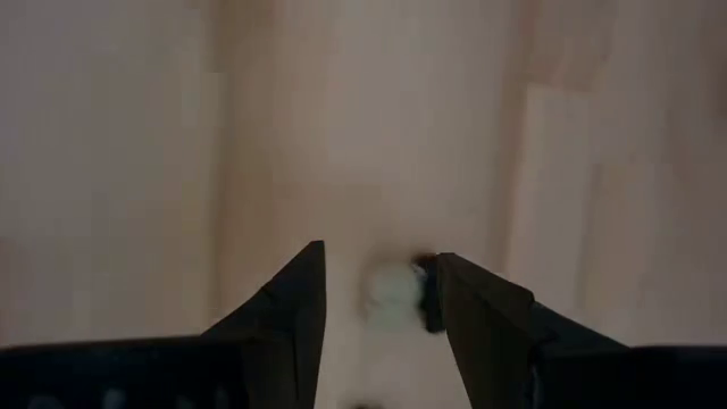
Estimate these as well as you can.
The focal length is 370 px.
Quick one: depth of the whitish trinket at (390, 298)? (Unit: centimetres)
17

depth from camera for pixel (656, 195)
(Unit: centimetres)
21

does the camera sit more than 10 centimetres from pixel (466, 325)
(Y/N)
N

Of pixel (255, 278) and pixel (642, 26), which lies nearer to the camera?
pixel (255, 278)

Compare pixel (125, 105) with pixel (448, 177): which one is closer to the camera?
pixel (125, 105)

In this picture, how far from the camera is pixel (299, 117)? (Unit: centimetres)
15

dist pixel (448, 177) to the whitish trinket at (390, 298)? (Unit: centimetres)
6

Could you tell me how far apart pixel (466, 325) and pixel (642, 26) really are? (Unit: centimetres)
20

